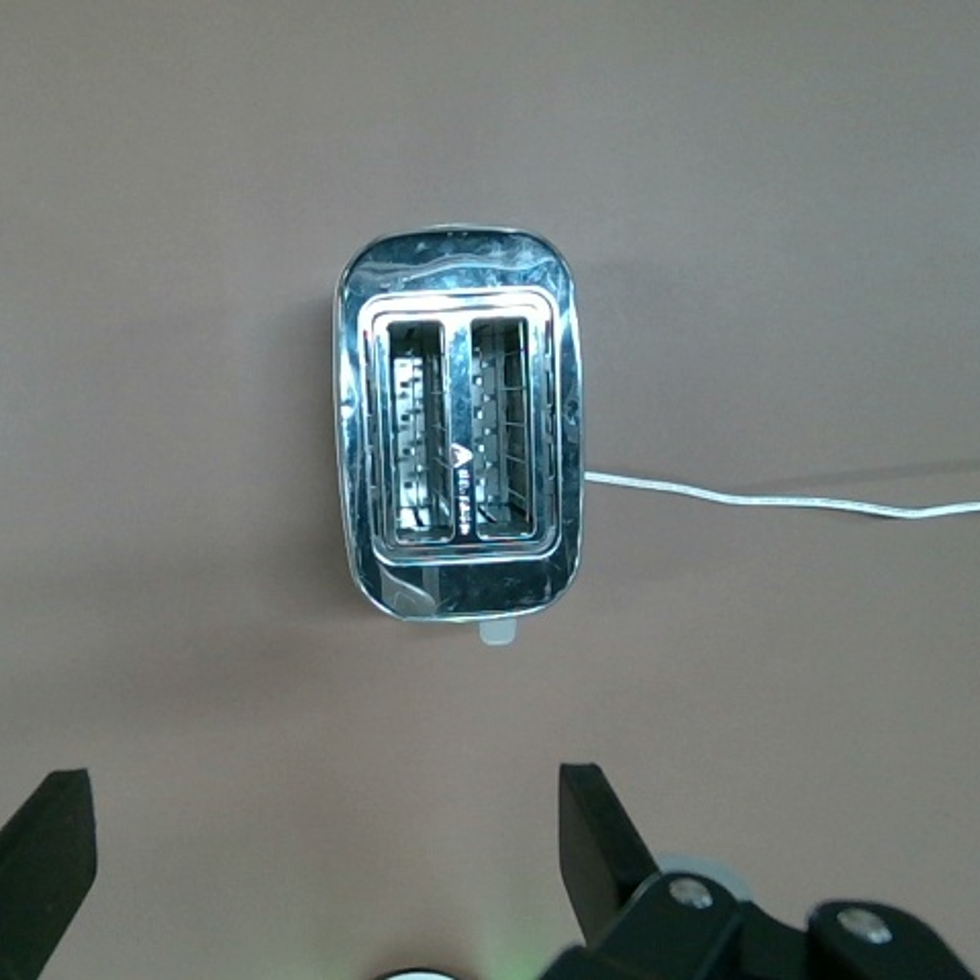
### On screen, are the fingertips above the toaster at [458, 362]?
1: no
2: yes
1: no

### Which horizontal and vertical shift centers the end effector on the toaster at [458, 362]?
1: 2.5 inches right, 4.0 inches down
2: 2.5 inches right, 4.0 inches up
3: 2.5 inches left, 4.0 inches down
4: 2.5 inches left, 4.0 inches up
2: 2.5 inches right, 4.0 inches up

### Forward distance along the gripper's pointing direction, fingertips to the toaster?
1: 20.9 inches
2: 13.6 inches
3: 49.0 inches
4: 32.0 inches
2: 13.6 inches

